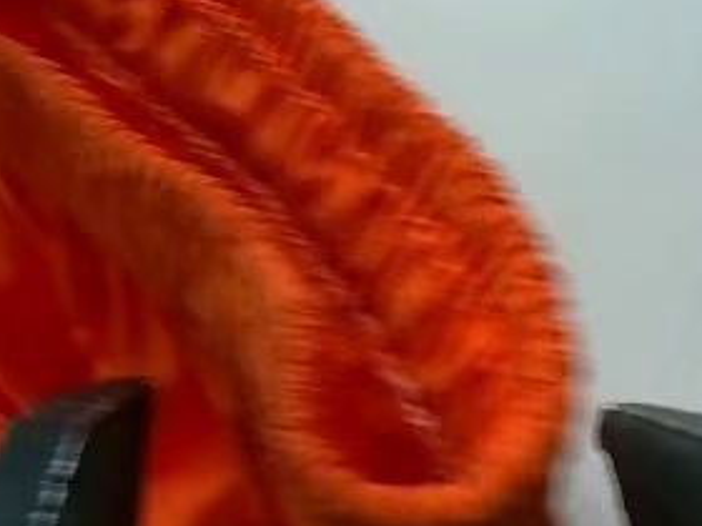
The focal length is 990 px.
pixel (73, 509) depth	0.07 m.
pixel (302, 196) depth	0.10 m.
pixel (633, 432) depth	0.09 m.
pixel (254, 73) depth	0.11 m.
